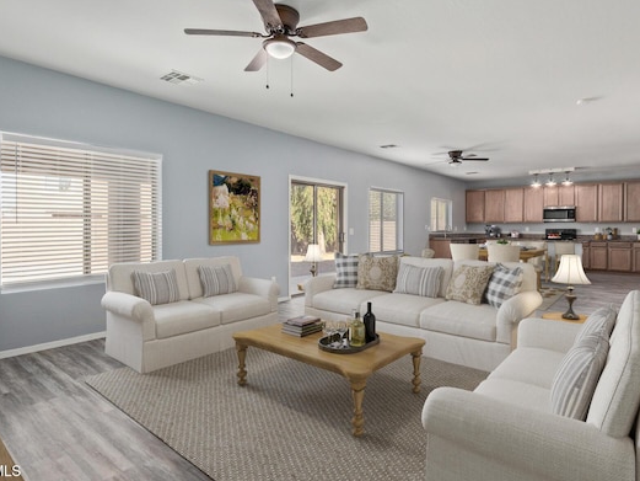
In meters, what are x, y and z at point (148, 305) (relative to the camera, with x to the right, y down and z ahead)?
(-1.42, 0.54, 3.39)

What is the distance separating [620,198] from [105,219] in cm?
1124

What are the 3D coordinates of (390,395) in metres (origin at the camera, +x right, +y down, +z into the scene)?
(0.51, 1.12, 2.94)

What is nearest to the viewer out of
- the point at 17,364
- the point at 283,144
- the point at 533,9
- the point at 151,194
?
the point at 533,9

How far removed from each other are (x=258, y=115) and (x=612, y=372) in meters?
4.94

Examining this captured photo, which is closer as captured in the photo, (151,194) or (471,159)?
(151,194)

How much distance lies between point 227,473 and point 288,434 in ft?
1.48

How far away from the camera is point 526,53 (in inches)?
135

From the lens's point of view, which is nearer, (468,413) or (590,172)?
(468,413)

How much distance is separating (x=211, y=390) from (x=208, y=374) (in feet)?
1.10

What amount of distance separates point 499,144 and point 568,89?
2875 millimetres

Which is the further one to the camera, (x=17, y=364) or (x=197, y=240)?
(x=197, y=240)

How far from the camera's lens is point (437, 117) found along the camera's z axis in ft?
17.9

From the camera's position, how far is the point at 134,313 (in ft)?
11.0

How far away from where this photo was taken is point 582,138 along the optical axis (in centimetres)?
647

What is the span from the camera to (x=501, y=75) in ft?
12.9

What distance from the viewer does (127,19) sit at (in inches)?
116

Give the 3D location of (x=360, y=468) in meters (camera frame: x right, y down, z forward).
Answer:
(0.21, 1.16, 2.09)

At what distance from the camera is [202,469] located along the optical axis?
82.7 inches

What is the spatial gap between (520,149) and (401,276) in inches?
180

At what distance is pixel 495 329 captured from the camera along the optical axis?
3.37 metres

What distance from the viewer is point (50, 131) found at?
403 cm

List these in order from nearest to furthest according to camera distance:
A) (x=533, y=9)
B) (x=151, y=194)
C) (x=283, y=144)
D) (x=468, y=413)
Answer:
1. (x=468, y=413)
2. (x=533, y=9)
3. (x=151, y=194)
4. (x=283, y=144)
